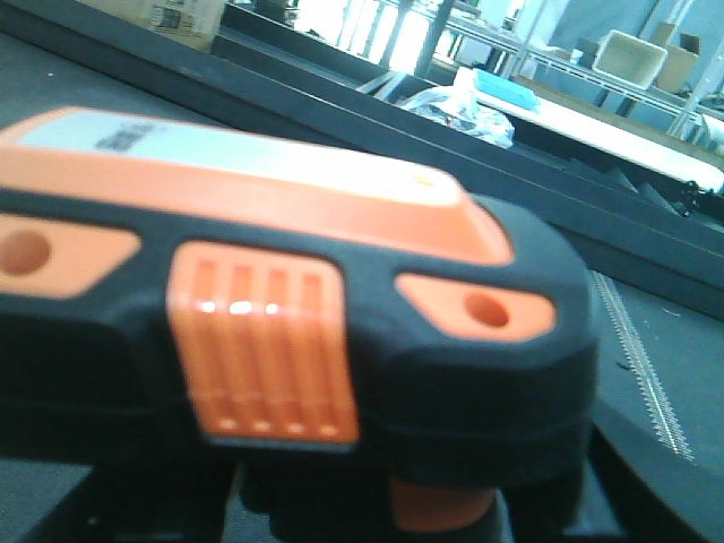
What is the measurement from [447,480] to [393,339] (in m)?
0.020

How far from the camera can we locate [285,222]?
0.232 feet

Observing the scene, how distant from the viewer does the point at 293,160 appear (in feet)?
0.288

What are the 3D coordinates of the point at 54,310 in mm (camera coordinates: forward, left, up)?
(58, 31, -6)

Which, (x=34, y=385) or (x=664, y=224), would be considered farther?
(x=664, y=224)

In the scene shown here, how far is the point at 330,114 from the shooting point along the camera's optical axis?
0.721m

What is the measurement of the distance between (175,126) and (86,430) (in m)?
0.052

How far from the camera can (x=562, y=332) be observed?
64 mm

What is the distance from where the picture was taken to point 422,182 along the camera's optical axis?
86mm

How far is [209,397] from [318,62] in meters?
1.672

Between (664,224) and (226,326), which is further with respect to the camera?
(664,224)

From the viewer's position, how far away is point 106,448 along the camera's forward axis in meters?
0.068

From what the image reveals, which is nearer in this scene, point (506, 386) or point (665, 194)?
point (506, 386)

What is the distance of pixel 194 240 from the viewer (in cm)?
6.6

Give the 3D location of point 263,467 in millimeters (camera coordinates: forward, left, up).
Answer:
(70, 12, -27)

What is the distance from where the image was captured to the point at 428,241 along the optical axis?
7.3 cm

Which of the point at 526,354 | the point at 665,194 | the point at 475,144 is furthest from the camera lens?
the point at 665,194

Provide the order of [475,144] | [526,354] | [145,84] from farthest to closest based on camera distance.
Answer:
1. [475,144]
2. [145,84]
3. [526,354]

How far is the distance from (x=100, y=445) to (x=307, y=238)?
3.5cm

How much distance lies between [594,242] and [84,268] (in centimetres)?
74.0

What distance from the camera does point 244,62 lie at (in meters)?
1.008

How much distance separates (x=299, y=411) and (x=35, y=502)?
0.261 m

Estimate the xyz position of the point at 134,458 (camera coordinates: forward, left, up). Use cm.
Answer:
(6.9, 2.8, -2.5)
